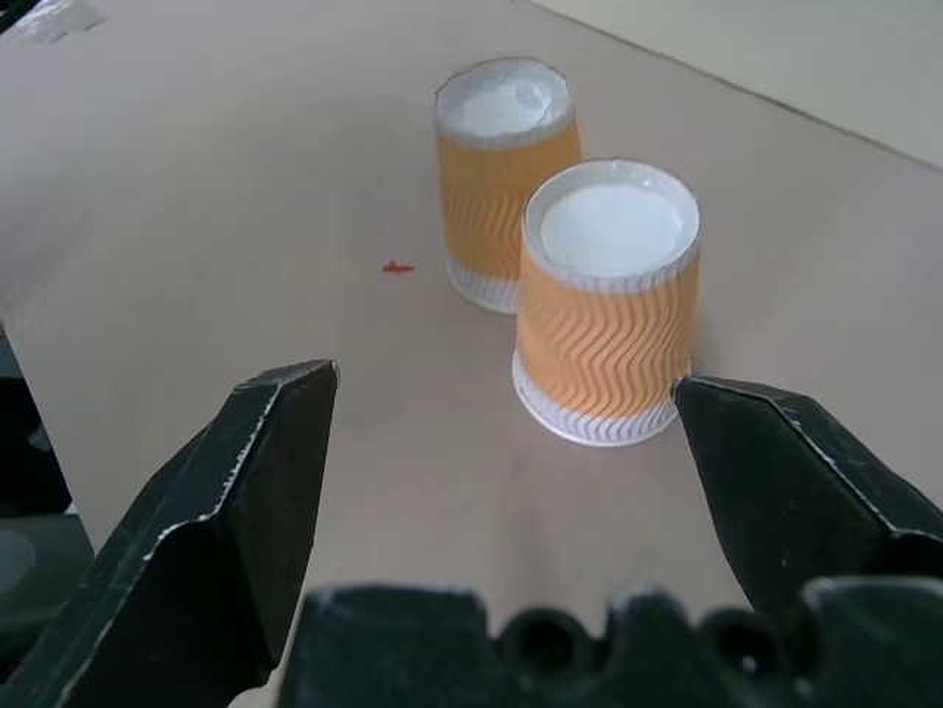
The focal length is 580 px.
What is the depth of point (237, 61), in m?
0.45
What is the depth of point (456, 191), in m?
0.23
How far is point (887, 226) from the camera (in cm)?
26.9
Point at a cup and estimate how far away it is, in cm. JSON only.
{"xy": [610, 254], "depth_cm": 17.5}
